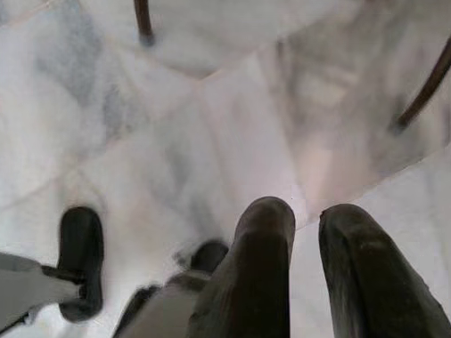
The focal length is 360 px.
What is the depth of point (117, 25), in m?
0.61
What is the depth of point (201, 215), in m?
0.63
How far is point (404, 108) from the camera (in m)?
0.66
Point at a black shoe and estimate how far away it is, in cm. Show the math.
Position in the image: (79, 263)
Opposite edges: (77, 321), (81, 207)
Size in the image = √((81 - 77)² + (321 - 207)²) = 114 px
Physical size ≈ 19.3 cm
Distance from the camera = focal length × physical size / size in the image = 360 × 19.3 / 114 = 60.9 cm
